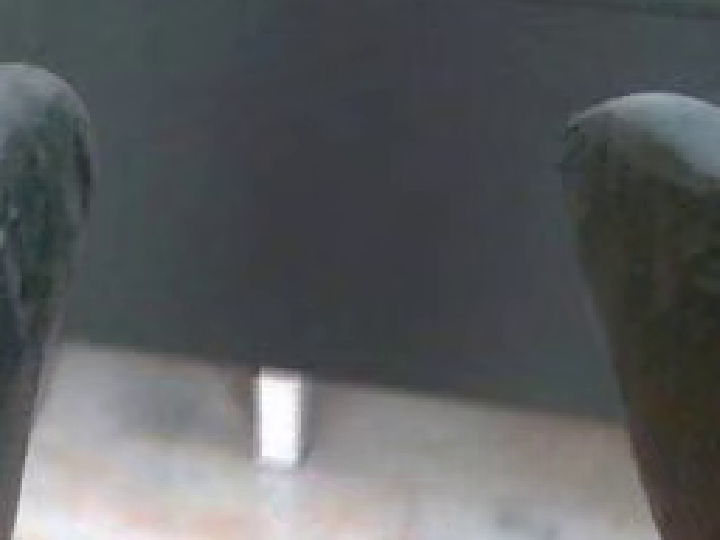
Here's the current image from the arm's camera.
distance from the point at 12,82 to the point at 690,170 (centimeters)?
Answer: 5
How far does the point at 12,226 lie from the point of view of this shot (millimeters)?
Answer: 71
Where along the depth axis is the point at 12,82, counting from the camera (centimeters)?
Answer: 9
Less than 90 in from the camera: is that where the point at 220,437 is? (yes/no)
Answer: Yes.
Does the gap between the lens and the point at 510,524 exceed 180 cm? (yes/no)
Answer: No.
